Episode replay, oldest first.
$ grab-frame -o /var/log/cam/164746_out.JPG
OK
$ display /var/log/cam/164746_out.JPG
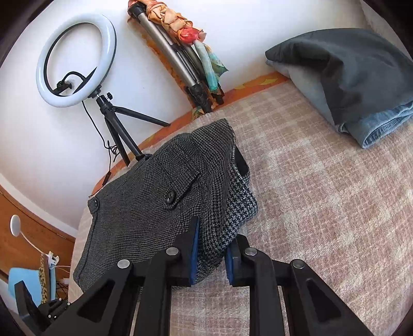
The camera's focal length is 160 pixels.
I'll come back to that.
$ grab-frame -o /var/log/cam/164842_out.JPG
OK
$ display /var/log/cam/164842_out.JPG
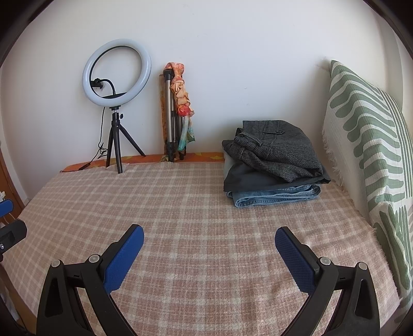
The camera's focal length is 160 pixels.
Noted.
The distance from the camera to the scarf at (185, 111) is 0.433m.
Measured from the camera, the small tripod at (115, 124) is 0.441m away.
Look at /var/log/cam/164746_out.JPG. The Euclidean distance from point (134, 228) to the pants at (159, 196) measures 0.060m.
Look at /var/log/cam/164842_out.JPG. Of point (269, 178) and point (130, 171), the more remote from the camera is point (130, 171).
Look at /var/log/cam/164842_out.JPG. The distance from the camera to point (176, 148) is 0.497m.
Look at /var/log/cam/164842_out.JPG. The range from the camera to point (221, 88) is 0.454m.
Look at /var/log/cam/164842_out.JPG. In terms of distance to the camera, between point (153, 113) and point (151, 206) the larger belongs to point (153, 113).
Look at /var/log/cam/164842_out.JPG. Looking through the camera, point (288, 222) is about 0.285m away.
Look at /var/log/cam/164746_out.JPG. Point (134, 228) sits 0.197m from the camera.
